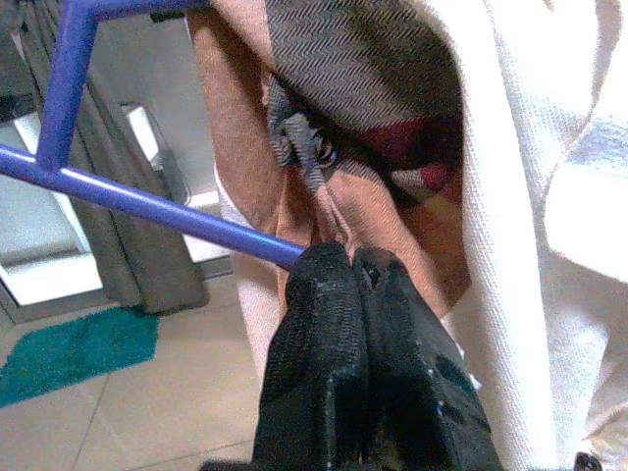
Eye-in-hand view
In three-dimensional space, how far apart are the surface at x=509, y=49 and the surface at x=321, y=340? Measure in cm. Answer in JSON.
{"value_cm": 7.3}
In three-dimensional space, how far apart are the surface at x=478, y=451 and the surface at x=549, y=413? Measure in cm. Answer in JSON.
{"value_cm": 5.4}
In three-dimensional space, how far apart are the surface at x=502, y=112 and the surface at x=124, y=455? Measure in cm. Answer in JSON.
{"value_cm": 110.2}
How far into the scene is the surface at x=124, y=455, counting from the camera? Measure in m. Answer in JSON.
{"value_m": 0.911}
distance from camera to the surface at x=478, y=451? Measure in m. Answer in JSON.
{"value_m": 0.056}
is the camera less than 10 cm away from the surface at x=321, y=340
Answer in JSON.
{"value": true}
